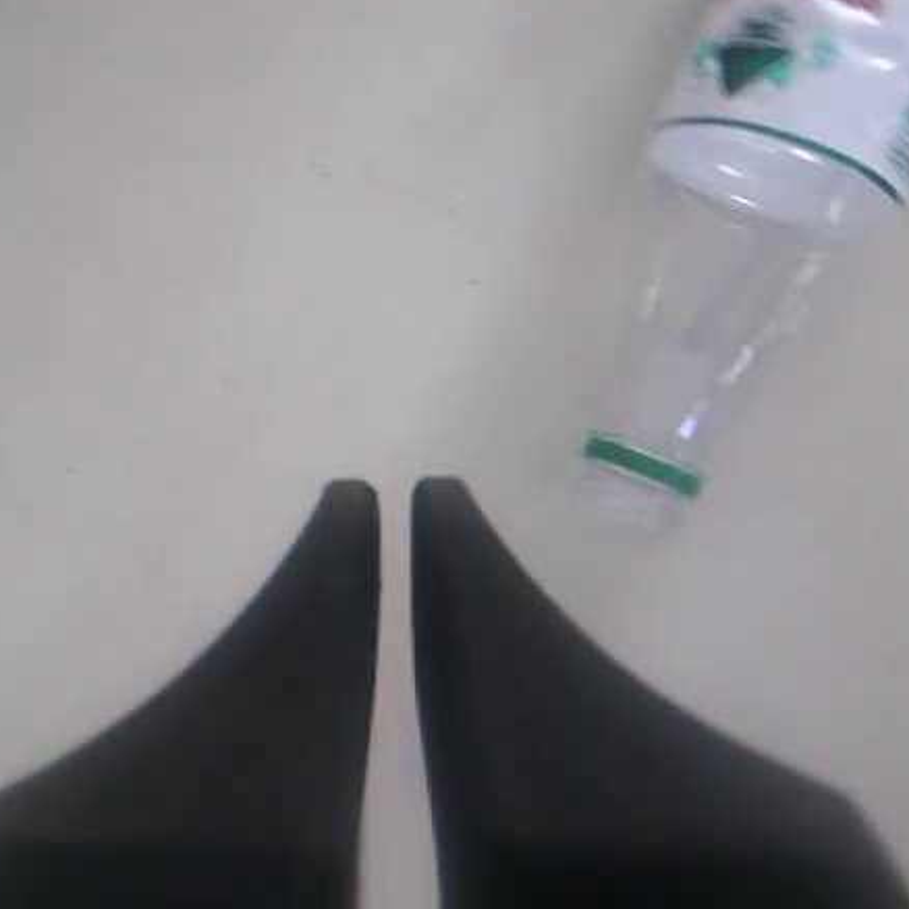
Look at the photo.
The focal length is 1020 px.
Fill the blank with left or right so the sentence is correct for the camera view: 'The gripper is not to the ___ of the bottle @ x=820, y=77.'
Answer:
right
Could the gripper sweep through the whole left half of the photo and hit the bottle @ x=820, y=77?
Answer:
no
From the camera's view, which side of the gripper is the green-and-white label @ x=843, y=28 not on, left or right?
Answer:
left
